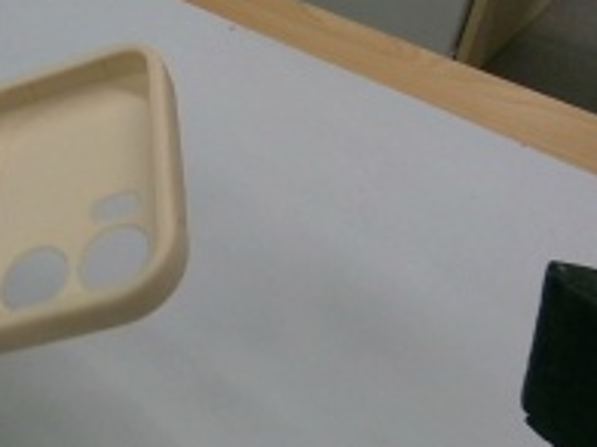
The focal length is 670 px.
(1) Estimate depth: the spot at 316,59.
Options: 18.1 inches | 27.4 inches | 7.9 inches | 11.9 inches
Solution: 18.1 inches
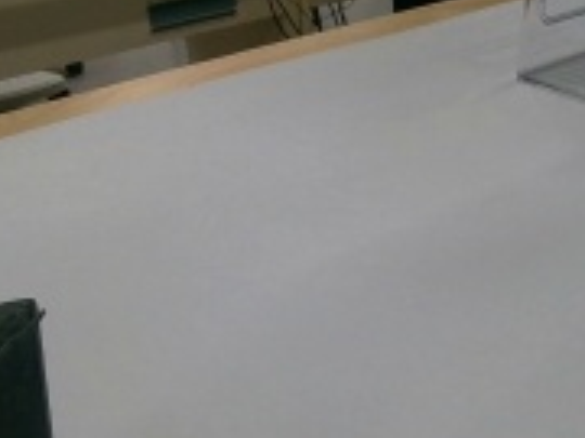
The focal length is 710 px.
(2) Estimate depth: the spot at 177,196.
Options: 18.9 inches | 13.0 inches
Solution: 13.0 inches
